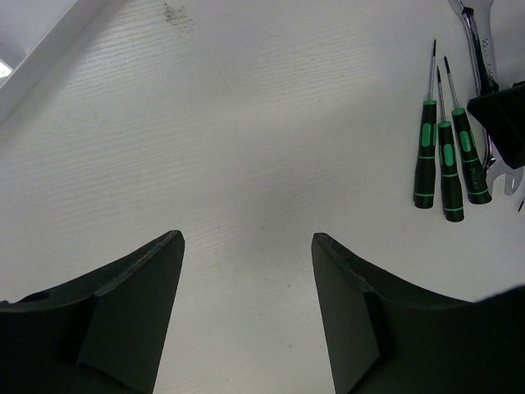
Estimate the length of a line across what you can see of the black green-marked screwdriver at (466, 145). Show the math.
True size ~ 14.4 cm
Opposite edges: (444, 57), (481, 203)
Size in the image = sqrt((481 - 444)**2 + (203 - 57)**2) = 151 px
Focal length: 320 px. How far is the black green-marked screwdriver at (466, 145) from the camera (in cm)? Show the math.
Depth = focal length * true size / size in the image = 320 * 14.4 / 151 = 30.5 cm
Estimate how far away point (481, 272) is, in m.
0.359
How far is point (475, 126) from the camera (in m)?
0.299
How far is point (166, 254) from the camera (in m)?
0.125
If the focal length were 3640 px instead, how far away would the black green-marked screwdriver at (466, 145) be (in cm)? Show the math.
Depth = focal length * true size / size in the image = 3640 * 14.4 / 151 = 347.1 cm
